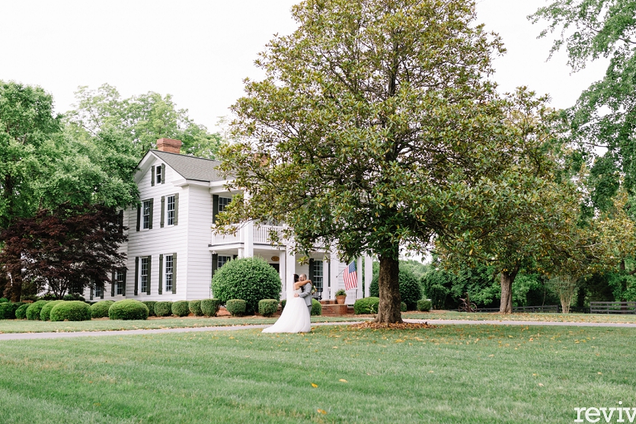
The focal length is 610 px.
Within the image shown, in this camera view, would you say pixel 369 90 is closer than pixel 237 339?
No

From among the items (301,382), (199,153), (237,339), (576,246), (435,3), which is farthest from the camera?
(199,153)

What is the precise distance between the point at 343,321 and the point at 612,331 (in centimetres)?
865

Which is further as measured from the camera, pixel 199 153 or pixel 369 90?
pixel 199 153

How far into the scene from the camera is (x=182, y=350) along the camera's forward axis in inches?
400

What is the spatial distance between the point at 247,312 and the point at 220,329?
7942mm

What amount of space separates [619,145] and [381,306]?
7422 millimetres

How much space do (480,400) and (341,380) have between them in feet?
5.67

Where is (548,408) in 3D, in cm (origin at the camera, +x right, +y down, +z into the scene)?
(206, 176, 539)

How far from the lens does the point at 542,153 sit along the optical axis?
1501cm

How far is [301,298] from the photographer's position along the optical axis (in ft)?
50.7

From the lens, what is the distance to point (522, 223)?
13.5m

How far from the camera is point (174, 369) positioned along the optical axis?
7.83 meters

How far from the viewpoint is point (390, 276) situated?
1665 centimetres

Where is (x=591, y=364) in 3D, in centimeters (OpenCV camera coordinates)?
(381, 212, 834)

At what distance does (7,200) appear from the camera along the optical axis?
29.9 m

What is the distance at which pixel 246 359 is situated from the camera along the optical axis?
8.83m

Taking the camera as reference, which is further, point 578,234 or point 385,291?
point 578,234

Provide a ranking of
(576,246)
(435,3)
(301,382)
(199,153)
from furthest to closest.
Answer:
(199,153), (576,246), (435,3), (301,382)

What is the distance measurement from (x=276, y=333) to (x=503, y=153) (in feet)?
23.2

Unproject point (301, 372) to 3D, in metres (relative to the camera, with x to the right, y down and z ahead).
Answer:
(-0.20, 1.99, 7.57)

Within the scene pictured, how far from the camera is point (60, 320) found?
2211cm

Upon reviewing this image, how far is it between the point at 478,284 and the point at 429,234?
904 inches
